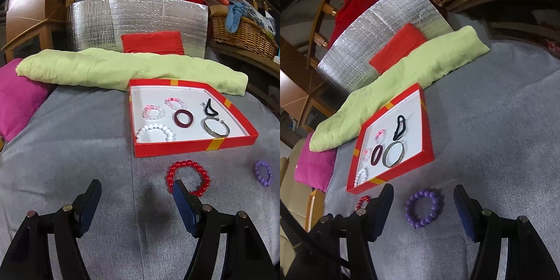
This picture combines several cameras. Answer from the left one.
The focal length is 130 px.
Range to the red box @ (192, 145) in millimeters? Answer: About 193 millimetres
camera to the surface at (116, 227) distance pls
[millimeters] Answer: About 123 millimetres
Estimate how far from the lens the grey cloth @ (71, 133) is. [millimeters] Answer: About 241 millimetres
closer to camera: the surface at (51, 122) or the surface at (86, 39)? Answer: The surface at (51, 122)
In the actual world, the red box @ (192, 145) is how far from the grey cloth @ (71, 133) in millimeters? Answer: About 225 millimetres
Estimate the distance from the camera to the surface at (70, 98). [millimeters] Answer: About 356 millimetres
